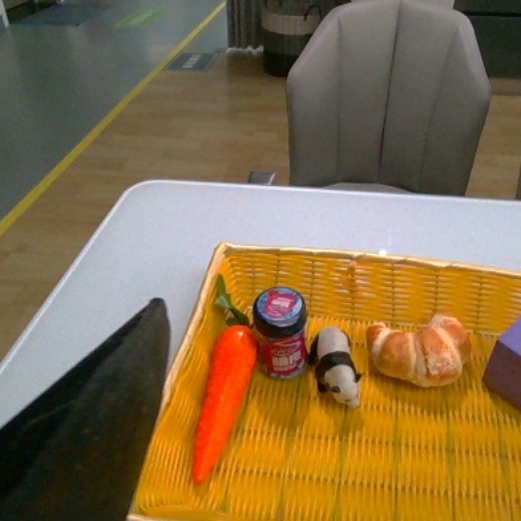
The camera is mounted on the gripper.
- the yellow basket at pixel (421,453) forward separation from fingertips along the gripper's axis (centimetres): 20
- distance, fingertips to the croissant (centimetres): 39
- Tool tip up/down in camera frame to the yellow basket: down
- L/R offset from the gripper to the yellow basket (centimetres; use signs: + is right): 9
